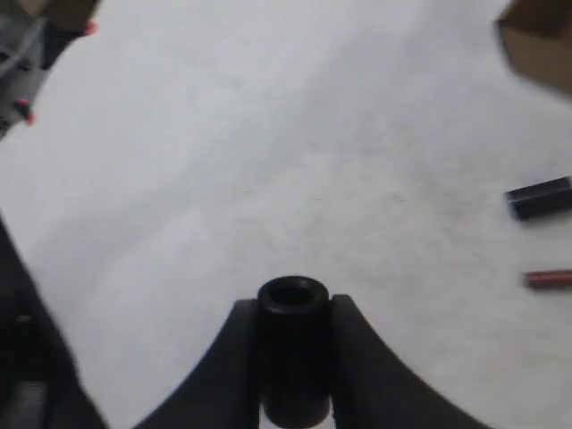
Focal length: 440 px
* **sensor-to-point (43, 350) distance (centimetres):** 41
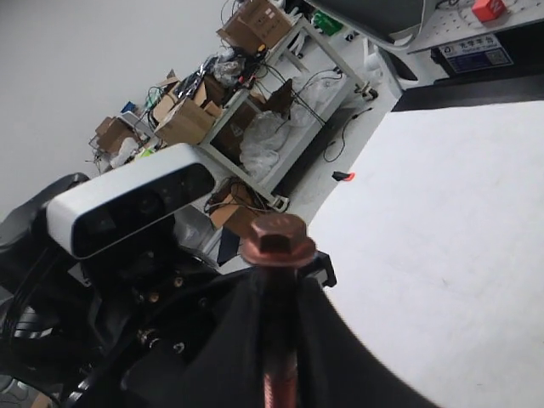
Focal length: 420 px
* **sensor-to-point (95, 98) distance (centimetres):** 417
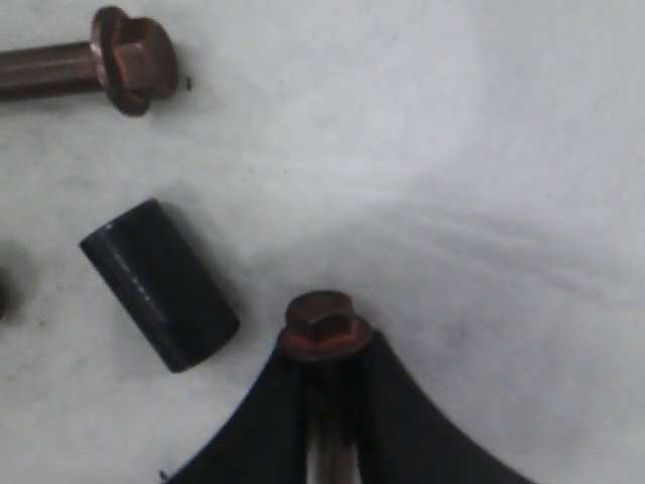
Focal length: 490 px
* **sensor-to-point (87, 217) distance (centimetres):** 11
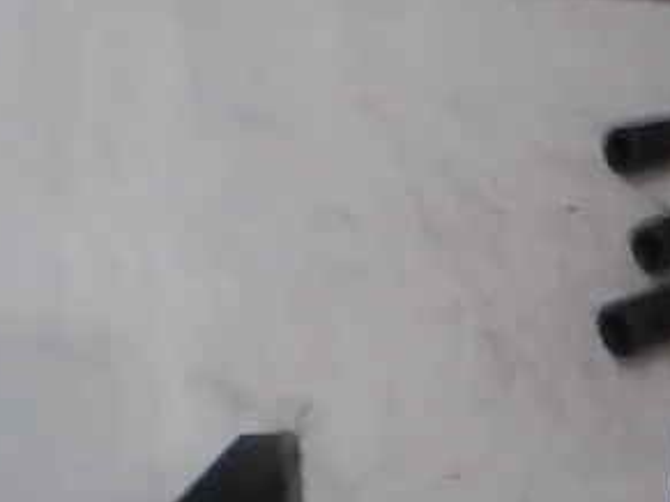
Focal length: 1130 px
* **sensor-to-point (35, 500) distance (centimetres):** 27
